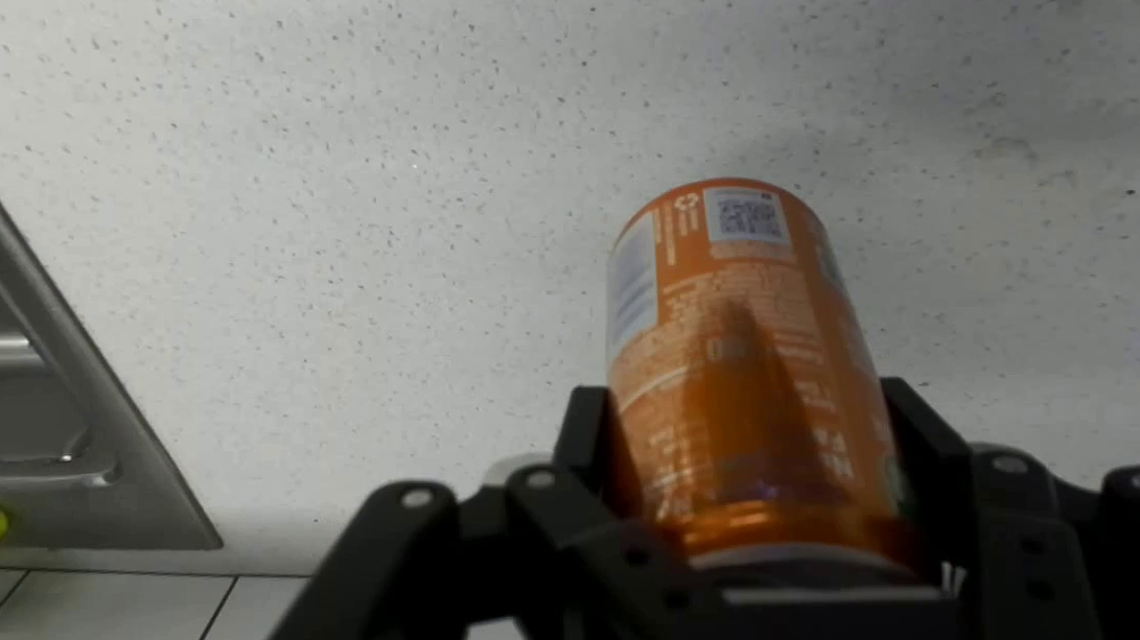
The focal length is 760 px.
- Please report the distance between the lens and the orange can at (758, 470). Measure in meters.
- 0.123 meters.
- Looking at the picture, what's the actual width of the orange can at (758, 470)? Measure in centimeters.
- 5.2 centimeters.
